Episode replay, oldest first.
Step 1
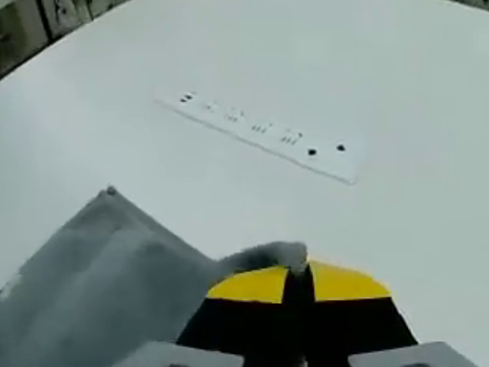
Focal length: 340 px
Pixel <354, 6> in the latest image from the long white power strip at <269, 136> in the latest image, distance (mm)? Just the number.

421

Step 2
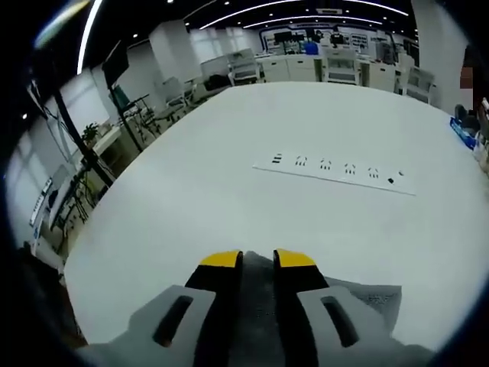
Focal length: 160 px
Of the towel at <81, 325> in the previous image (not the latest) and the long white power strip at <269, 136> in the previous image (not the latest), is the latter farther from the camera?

yes

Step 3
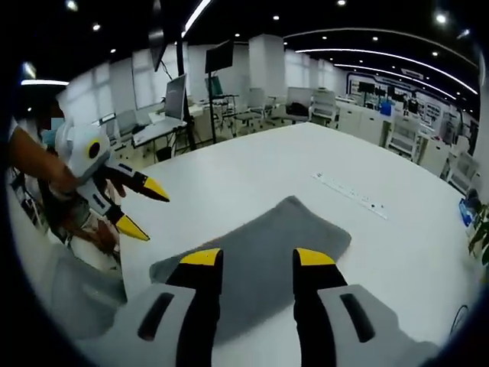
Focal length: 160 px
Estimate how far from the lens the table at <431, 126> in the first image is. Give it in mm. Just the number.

371

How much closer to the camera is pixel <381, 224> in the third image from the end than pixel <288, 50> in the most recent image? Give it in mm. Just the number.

3624

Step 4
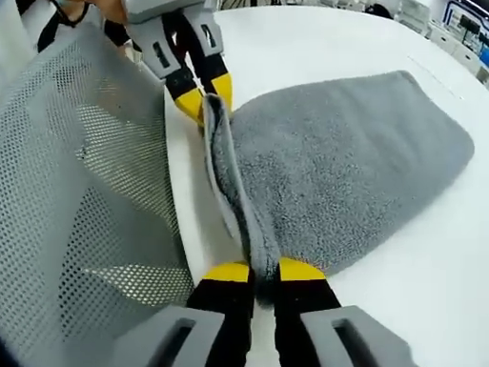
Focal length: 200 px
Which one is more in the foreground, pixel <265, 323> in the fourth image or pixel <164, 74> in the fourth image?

pixel <265, 323> in the fourth image

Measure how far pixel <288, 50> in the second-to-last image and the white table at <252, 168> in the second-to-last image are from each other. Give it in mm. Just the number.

5476

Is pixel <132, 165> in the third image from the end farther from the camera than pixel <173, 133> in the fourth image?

yes

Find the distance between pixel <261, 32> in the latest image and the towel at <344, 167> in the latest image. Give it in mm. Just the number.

396

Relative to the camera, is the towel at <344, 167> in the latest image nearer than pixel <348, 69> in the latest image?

yes

